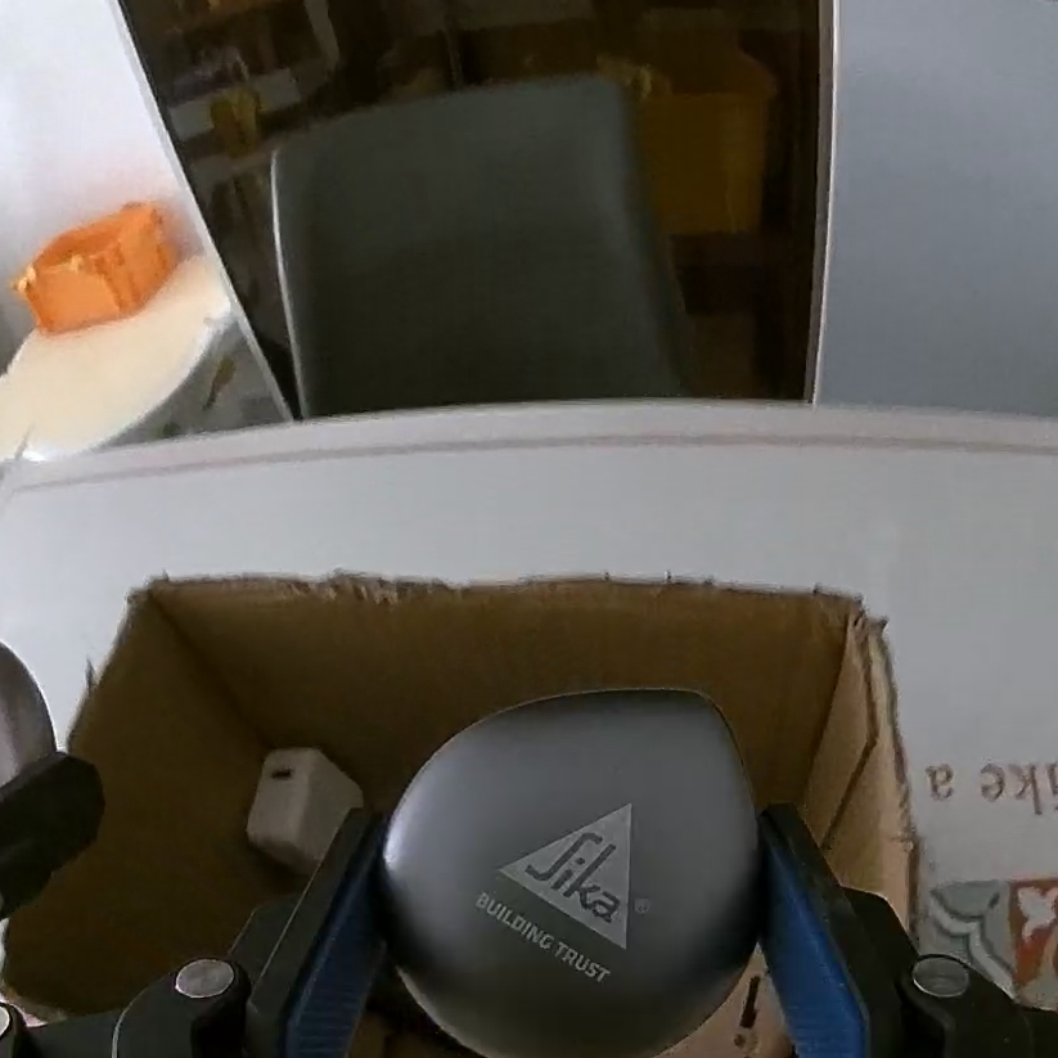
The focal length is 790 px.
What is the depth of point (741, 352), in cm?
114.7
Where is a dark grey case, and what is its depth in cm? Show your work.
Pixel: (561, 872)
Opposite edges: (381, 895), (759, 872)
Span in pixels = √((759 - 381)² + (895 - 872)²) = 379 px
Actual span ≈ 5.0 cm
Depth = focal length × actual span / span in pixels = 790 × 5.0 / 379 = 10.4 cm
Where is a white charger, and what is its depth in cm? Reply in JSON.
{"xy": [297, 801], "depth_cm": 29.1}
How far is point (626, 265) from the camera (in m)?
0.694
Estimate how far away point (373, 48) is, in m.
0.774
